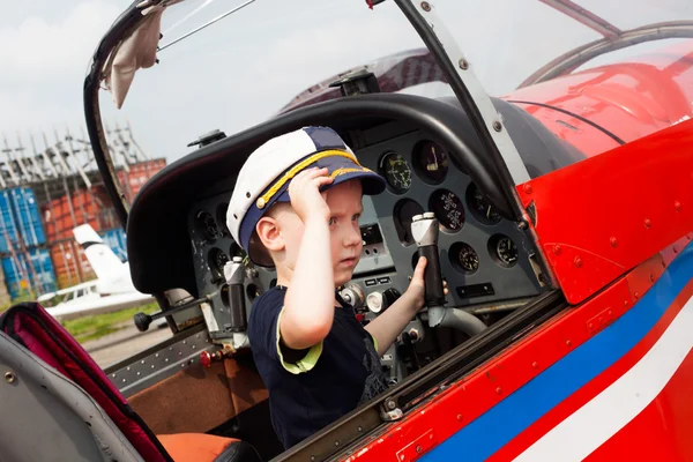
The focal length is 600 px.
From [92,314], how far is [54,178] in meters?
10.6

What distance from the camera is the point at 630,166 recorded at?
151 cm

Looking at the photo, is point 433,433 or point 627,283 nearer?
point 433,433

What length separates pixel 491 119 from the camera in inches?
52.3

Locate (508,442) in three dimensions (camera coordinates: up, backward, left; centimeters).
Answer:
(-43, -121, -33)

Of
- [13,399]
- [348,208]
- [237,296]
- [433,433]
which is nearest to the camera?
[13,399]

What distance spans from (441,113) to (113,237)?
850 inches

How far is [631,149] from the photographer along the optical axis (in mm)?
1532

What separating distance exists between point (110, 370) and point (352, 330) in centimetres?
143

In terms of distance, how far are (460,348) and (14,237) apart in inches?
929

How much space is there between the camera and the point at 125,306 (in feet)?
44.0

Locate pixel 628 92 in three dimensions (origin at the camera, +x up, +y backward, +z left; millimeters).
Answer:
(454, -1977, -928)

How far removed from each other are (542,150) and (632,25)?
0.85 m

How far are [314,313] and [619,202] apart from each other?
0.84m

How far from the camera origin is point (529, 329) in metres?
1.33

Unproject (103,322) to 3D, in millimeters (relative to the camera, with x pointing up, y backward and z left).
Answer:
(-2100, -13750, 5560)

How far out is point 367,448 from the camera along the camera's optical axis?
1.05 m

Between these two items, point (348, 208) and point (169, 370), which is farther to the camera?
point (169, 370)

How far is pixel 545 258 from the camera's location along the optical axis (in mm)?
1335

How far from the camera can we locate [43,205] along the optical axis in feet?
74.6

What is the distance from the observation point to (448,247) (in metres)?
1.97

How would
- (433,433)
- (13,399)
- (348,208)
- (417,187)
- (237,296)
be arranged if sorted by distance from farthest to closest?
(237,296) > (417,187) > (348,208) > (433,433) > (13,399)

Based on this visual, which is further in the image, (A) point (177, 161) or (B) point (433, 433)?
(A) point (177, 161)
